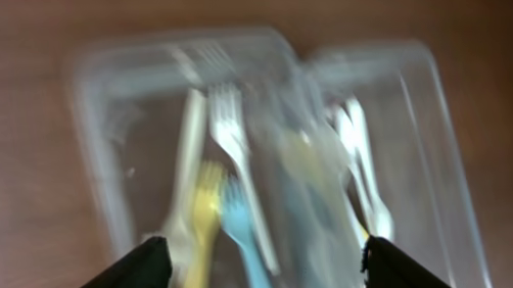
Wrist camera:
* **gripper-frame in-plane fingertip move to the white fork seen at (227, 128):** 1.5 inches to the left and 2.1 inches down
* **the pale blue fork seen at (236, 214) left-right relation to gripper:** Left
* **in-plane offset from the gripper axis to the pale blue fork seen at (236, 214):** 1.2 inches to the left and 4.7 inches down
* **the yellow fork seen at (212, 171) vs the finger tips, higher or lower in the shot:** Higher
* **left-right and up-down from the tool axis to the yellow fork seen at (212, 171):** 2.0 inches to the left and 3.2 inches down
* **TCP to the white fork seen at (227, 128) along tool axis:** 7.9 inches
